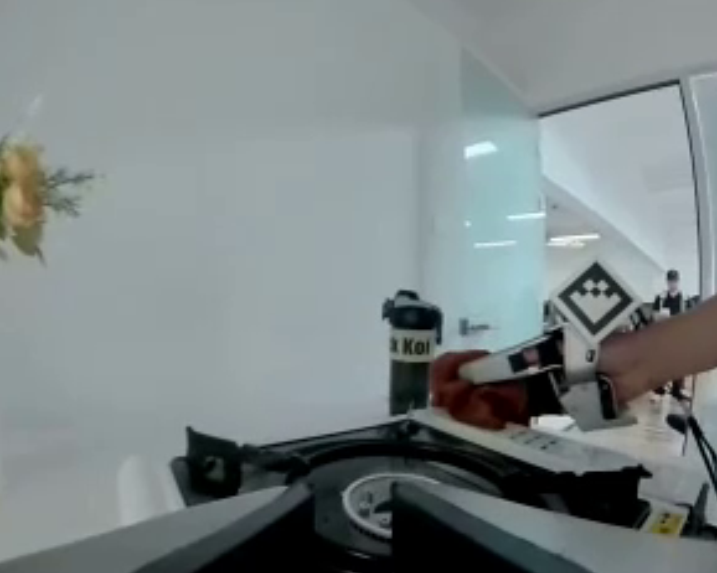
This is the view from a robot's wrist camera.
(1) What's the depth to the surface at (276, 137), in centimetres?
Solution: Depth: 112.6 centimetres.
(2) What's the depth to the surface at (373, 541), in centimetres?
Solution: Depth: 15.7 centimetres.
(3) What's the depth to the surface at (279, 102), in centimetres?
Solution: Depth: 113.1 centimetres.
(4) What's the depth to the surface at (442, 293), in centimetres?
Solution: Depth: 156.8 centimetres.
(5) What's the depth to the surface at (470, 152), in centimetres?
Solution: Depth: 168.2 centimetres.
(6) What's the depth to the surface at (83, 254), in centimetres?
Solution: Depth: 81.2 centimetres.
